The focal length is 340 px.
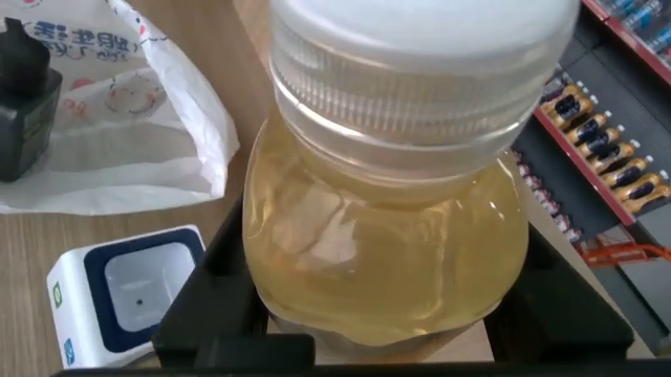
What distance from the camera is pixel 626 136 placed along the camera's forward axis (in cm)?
161.0

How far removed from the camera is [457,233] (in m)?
0.074

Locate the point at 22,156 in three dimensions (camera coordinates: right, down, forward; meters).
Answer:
(-0.268, -0.025, 0.291)

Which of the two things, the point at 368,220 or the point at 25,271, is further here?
the point at 25,271

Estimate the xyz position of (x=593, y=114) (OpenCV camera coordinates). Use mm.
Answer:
(1270, -352, 1672)

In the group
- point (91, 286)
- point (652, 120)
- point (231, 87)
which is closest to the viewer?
point (91, 286)

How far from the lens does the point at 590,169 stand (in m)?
1.598

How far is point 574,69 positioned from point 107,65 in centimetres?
212.2

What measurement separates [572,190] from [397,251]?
6.874 ft

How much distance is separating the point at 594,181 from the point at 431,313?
1.926 m

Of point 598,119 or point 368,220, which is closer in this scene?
point 368,220

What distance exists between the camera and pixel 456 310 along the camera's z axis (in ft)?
0.244

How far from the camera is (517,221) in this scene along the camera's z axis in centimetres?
7.7

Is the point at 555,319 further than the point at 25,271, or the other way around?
the point at 25,271

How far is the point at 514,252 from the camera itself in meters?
0.075

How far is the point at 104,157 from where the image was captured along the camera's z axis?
37.4 cm

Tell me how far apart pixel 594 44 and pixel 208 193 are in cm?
216.9

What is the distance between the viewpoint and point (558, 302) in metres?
0.071

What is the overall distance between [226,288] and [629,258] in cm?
262.4

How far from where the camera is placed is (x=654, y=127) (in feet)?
5.109

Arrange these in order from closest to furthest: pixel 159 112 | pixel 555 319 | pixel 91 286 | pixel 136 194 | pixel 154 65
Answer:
pixel 555 319 → pixel 91 286 → pixel 136 194 → pixel 154 65 → pixel 159 112

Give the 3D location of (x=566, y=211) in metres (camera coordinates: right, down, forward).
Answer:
(1.233, 0.132, 1.816)

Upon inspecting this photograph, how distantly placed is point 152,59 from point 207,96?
0.242ft
